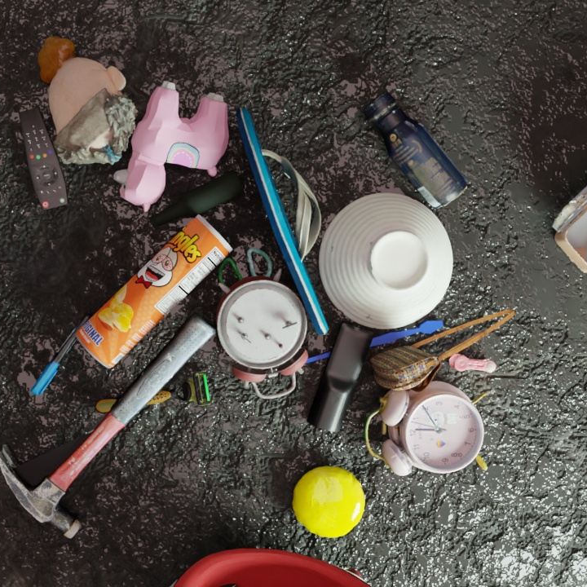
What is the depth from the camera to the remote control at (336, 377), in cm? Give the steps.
Edges: (357, 327), (321, 429)
Physical size across the view ~ 14.0 cm
Size in pixels = sqrt((357 - 321)**2 + (429 - 327)**2) = 108 px
Focal length ~ 750 px
Depth = focal length * physical size / size in pixels = 750 * 14.0 / 108 = 97.2 cm
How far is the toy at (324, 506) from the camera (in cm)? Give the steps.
Edges: (291, 503), (365, 502)
Physical size across the view ~ 9.4 cm
Size in pixels = sqrt((365 - 291)**2 + (503 - 502)**2) = 74 px
Depth = focal length * physical size / size in pixels = 750 * 9.4 / 74 = 95.3 cm
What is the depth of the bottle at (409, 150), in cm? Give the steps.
Edges: (373, 99), (454, 200)
Physical size across the view ~ 16.2 cm
Size in pixels = sqrt((454 - 373)**2 + (200 - 99)**2) = 129 px
Depth = focal length * physical size / size in pixels = 750 * 16.2 / 129 = 94.2 cm
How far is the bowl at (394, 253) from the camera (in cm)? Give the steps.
Edges: (384, 192), (384, 330)
Physical size across the view ~ 17.3 cm
Size in pixels = 330 - 192 = 138 px
Depth = focal length * physical size / size in pixels = 750 * 17.3 / 138 = 94.0 cm
